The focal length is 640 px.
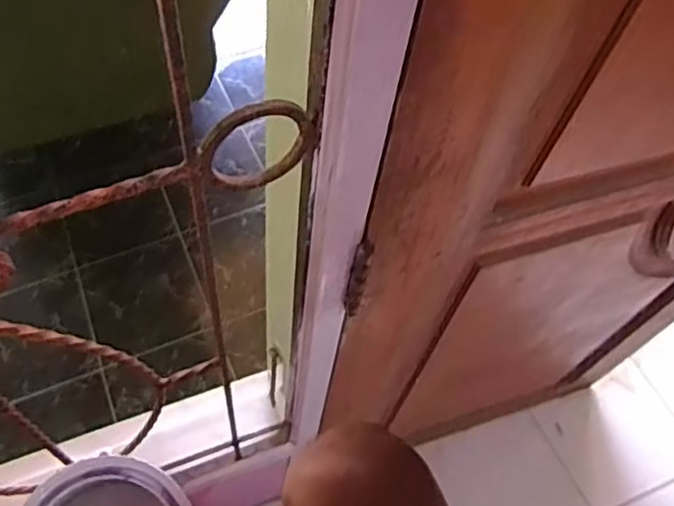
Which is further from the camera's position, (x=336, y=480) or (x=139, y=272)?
(x=139, y=272)

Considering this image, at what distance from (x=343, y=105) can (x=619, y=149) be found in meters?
0.318

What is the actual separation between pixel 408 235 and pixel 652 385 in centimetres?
145.5

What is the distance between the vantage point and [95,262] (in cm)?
169.3

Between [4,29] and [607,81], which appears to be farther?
[4,29]

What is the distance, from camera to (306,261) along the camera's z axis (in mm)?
578

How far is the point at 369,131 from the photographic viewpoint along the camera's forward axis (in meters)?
0.427

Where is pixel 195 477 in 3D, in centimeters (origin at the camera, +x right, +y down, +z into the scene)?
(-24.1, 37.6, 110.0)

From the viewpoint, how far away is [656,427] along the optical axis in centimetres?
172.6

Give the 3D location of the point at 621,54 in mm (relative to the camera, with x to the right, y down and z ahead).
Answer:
(199, -142, 475)

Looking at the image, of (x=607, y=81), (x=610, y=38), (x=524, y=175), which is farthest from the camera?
(x=524, y=175)

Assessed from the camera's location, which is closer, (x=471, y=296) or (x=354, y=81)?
(x=354, y=81)

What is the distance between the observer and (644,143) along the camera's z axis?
61.0cm

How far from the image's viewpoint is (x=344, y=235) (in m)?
0.555

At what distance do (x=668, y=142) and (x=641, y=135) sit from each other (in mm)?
49

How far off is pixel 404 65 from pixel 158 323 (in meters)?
1.431

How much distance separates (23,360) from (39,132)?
72.2 cm

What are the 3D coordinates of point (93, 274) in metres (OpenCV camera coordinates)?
(-0.663, 0.061, 1.689)

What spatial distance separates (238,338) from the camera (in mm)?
1685

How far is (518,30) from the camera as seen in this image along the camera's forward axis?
1.296 ft

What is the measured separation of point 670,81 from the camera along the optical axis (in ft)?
1.748

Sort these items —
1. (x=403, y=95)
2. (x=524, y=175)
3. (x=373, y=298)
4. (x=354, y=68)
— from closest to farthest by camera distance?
(x=354, y=68) < (x=403, y=95) < (x=524, y=175) < (x=373, y=298)

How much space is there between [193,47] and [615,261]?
1.278 m
